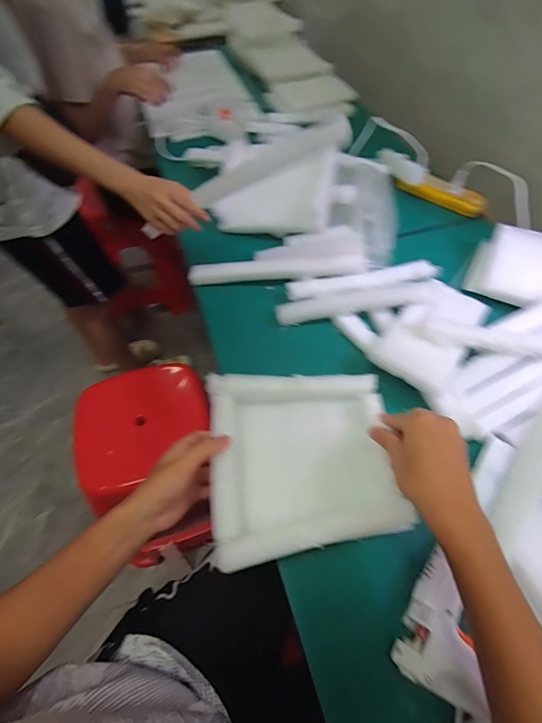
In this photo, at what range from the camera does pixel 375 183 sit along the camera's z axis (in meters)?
0.725

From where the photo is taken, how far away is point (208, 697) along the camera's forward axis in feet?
1.327

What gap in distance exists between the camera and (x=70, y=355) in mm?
1570

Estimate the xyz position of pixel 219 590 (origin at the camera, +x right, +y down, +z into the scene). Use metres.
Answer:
(-0.077, 0.345, 0.551)

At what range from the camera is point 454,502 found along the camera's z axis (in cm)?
29.4

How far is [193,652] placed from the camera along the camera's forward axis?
1.671 ft

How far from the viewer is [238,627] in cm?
53.1

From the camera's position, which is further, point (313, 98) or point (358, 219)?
point (313, 98)

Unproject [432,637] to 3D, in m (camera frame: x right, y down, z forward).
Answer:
(0.143, 0.245, 0.325)

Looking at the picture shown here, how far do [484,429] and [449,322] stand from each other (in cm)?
15.6

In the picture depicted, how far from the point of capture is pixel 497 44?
33.10 inches

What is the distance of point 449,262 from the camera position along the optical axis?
67.3 cm

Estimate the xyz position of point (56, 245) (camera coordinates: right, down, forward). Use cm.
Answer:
(-44.9, -24.3, 76.7)

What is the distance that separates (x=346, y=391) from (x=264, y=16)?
1.251 m

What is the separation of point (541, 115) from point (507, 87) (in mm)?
121

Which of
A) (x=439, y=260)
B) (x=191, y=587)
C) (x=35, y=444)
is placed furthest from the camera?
(x=35, y=444)

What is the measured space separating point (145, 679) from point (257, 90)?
1.505 metres

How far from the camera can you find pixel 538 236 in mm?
627

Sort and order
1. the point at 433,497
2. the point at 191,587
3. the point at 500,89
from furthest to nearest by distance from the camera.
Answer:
the point at 500,89, the point at 191,587, the point at 433,497

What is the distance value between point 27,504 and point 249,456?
1146mm

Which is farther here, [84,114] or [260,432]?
[84,114]

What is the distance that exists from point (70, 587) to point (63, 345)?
55.51 inches
